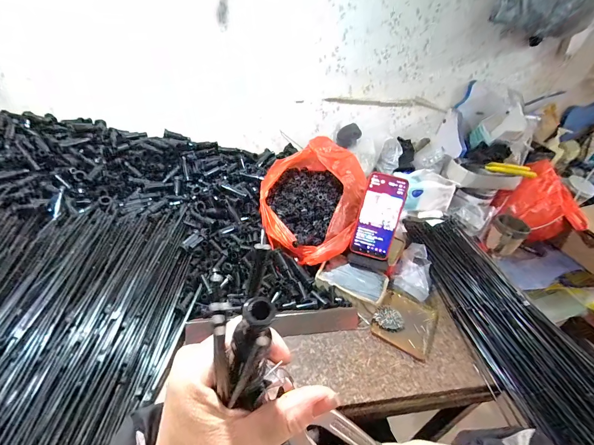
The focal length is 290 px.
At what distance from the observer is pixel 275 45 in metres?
0.72

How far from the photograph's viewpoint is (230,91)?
30.06 inches

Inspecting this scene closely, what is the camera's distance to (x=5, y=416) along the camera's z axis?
12.63 inches

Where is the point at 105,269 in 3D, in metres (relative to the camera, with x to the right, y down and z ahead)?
(-0.312, 0.077, 0.469)

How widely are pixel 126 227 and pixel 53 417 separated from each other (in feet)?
1.00

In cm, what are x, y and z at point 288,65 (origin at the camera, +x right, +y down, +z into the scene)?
(-2.1, -41.1, 75.1)

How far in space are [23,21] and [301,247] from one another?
2.522 ft

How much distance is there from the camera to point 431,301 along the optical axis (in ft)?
1.94

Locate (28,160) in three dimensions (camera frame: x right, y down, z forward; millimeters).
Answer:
(-563, -131, 603)

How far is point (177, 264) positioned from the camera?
0.51m

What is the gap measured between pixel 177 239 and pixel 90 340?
20.7 centimetres

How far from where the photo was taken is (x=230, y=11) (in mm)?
641

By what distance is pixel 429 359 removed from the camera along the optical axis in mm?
484

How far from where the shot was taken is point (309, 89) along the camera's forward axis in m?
0.79

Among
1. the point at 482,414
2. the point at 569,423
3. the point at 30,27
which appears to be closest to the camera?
the point at 569,423

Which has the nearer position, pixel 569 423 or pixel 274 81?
pixel 569 423

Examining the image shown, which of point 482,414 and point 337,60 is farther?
point 337,60

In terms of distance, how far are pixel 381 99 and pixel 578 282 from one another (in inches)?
32.62

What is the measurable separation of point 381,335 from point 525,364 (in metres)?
0.22

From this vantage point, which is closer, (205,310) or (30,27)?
(205,310)

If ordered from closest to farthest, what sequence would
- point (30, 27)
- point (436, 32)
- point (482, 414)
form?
point (482, 414) → point (30, 27) → point (436, 32)

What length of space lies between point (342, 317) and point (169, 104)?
689 millimetres

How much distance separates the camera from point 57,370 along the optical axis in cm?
35.9
